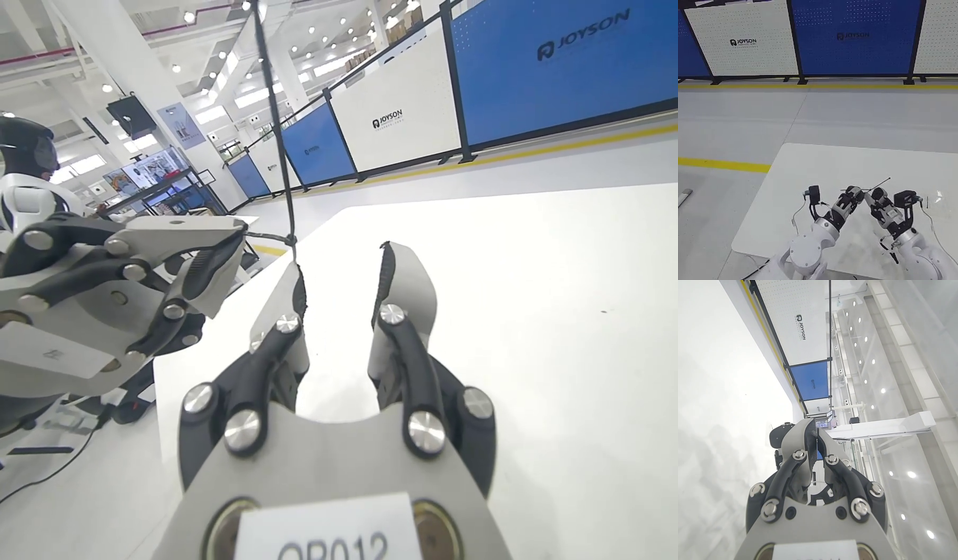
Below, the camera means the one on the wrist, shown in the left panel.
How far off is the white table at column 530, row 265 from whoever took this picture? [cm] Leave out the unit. 27.2
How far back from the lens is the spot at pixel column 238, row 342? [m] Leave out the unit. 0.396
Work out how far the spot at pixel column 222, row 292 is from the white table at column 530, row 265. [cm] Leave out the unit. 31.0
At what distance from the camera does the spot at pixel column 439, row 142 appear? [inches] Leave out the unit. 76.9
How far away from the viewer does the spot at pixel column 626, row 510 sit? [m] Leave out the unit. 0.126
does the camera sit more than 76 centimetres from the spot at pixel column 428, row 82 yes
